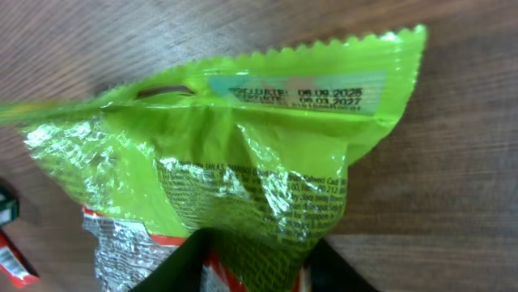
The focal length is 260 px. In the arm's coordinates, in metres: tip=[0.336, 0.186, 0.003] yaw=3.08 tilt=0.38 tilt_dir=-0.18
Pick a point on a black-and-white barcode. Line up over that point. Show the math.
Black-and-white barcode: at (13, 271)
Spot straight below the gripper: (255, 241)
Offset right in the picture ≈ -0.243 m
Offset up in the picture ≈ -0.127 m
Picture right, in the arm's axes = (cos(yaw), sin(yaw)) = (cos(3.08), sin(3.08)) = (-0.998, 0.062)
Picture up, in the arm's axes = (-sin(yaw), cos(yaw)) = (-0.062, -0.998)
Move = offset right * picture right + offset up * picture up = -0.243 * (-0.998, 0.062) + (-0.127) * (-0.062, -0.998) = (0.250, 0.112) m
Target = tip + move = (0.336, 0.186) + (0.250, 0.112) = (0.586, 0.298) m
Distance to move = sqrt(0.250^2 + 0.112^2) = 0.274 m
Lined up already (within 0.02 m)? 0.274 >= 0.02, so no
